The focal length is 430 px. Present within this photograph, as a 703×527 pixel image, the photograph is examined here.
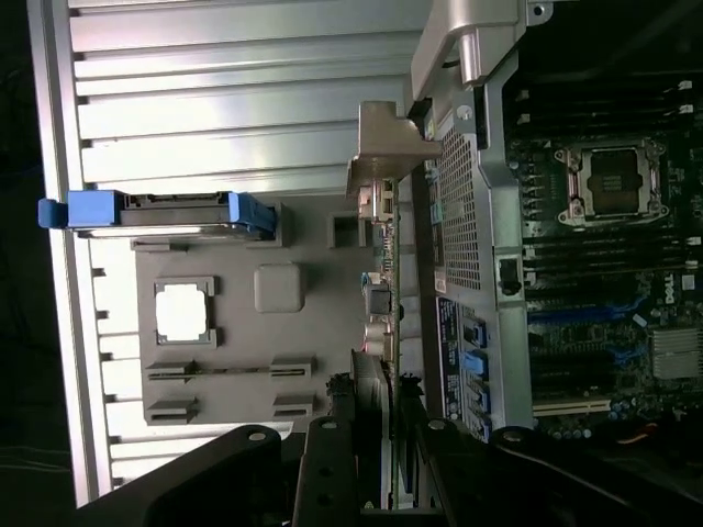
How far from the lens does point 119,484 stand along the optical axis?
0.413 meters

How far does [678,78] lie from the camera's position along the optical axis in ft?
1.239

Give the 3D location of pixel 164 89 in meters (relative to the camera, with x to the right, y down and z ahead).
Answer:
(-0.173, -0.167, 0.398)

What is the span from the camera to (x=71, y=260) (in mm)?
404

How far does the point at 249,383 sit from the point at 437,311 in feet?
0.606

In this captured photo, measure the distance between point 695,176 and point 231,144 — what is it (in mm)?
425

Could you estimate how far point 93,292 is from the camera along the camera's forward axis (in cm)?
40.4

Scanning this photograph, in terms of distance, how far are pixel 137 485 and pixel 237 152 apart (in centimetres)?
35.9

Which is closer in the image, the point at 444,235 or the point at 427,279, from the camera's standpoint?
the point at 444,235

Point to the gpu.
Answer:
(381, 318)

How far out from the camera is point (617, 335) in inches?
15.38

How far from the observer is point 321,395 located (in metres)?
0.400

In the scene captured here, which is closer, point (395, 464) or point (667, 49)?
point (395, 464)

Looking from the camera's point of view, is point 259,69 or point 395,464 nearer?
point 395,464

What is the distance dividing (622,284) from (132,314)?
453 mm

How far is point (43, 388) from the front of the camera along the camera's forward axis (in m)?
1.285

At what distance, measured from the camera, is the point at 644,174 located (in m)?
0.382

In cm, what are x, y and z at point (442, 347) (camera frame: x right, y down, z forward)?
(8.3, 7.2, 39.3)
